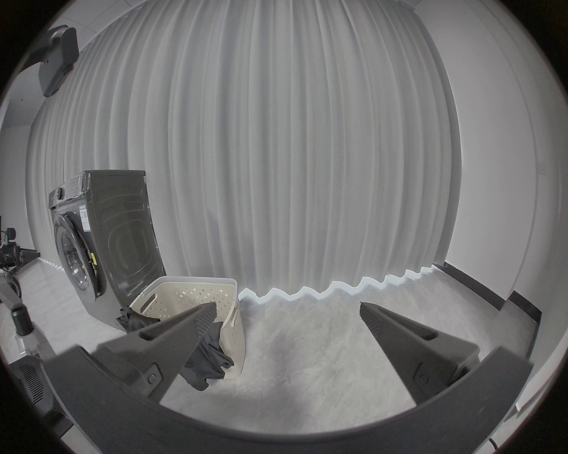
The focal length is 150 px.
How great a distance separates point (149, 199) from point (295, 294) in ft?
3.547

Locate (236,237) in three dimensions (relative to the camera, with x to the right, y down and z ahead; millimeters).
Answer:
(-271, 62, 859)

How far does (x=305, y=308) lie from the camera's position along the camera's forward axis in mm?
861

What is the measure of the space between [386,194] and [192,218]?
1.181m

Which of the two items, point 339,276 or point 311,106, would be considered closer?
point 311,106

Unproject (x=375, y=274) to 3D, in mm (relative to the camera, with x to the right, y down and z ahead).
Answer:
(665, 349, 1002)

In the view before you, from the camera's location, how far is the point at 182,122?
633 mm

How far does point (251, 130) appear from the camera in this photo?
0.669 metres

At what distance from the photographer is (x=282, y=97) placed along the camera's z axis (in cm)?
65.4

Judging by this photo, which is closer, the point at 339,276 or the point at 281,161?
the point at 281,161

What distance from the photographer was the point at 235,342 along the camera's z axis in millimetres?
436

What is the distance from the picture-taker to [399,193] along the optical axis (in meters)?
0.808

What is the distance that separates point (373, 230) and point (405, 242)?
0.336 metres

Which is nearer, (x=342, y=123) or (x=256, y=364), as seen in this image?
(x=256, y=364)

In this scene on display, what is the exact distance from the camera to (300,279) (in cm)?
94.4

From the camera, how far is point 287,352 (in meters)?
0.583

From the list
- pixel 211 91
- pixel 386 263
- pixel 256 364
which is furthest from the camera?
pixel 386 263

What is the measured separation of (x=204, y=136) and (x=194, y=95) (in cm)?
27.4

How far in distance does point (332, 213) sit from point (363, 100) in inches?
27.24

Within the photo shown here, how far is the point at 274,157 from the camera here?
770 millimetres

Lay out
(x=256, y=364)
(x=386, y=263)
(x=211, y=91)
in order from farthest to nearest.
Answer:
1. (x=386, y=263)
2. (x=211, y=91)
3. (x=256, y=364)

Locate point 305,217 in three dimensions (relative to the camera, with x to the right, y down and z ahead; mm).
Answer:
(114, -49, 839)

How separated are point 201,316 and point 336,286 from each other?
110.3cm
